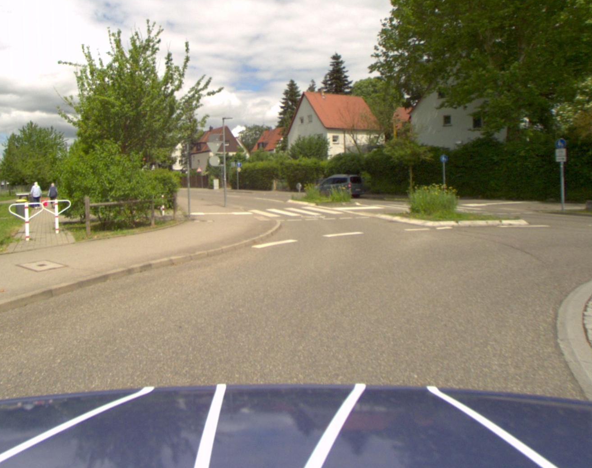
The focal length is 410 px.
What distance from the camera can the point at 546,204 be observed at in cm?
2379

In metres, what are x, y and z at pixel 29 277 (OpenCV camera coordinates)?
(-4.34, 0.73, 6.15)

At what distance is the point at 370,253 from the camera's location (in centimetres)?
953

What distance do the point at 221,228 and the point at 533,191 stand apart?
1970 centimetres

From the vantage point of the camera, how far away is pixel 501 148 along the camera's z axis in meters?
26.1

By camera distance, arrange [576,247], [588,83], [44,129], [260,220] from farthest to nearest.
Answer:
1. [44,129]
2. [588,83]
3. [260,220]
4. [576,247]

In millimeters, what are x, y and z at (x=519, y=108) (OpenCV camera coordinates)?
(12835, -7579, 26341)

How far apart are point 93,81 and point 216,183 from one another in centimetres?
4523

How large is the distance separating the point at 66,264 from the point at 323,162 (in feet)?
117

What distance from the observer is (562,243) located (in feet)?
36.7

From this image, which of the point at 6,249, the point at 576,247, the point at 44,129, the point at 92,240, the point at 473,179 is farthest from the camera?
the point at 44,129

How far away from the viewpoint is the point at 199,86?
46.2 ft

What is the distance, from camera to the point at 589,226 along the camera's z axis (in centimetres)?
1537

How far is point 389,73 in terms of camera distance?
3182 cm

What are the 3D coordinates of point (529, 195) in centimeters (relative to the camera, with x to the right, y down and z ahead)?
(1260, -233, 2562)

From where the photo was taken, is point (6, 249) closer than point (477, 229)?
Yes

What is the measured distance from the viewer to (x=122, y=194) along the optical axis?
11039 mm

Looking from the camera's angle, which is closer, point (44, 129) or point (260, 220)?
point (260, 220)

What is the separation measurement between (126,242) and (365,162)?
1049 inches

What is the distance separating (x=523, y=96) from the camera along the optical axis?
25.8 meters

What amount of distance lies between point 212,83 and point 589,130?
61.5 feet

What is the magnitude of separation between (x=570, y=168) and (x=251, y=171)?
3409cm

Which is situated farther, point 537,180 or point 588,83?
point 537,180
